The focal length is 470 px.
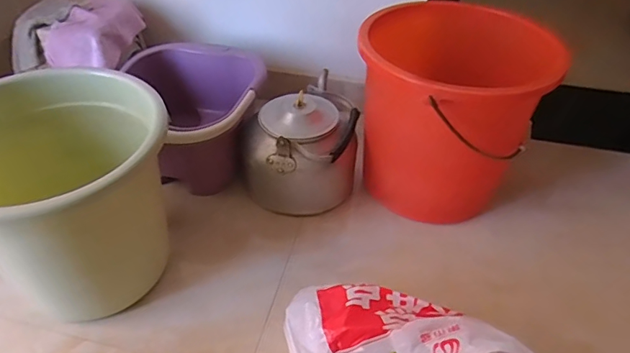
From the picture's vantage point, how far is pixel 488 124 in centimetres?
76.9

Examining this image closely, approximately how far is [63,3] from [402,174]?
0.898 m

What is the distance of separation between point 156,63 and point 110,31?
0.127m

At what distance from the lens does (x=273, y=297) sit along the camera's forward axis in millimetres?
861

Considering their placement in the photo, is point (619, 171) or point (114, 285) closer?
point (114, 285)

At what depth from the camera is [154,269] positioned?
838 millimetres

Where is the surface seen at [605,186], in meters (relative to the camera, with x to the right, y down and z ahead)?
(0.669, 0.024, 1.112)

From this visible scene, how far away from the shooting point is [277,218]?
3.298ft

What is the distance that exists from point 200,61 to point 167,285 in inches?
22.14

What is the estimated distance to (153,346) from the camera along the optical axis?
0.768 metres

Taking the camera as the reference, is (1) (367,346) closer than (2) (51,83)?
Yes

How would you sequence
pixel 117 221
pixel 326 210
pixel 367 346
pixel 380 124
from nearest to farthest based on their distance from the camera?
pixel 367 346
pixel 117 221
pixel 380 124
pixel 326 210

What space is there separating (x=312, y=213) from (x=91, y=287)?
1.486ft

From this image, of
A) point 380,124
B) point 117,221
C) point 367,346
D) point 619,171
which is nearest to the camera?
point 367,346

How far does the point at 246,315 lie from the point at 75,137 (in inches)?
18.02

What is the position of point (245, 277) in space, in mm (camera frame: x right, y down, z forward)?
(-134, 195, 902)

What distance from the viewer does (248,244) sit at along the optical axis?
0.965 metres

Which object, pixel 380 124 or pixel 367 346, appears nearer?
pixel 367 346

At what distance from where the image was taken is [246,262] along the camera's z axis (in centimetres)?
93.3

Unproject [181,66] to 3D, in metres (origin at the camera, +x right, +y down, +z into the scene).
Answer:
(-0.330, -0.272, 1.165)

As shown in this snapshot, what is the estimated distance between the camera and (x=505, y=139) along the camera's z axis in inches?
31.80

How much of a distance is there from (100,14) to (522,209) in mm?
1042

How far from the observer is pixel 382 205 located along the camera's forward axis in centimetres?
104.6
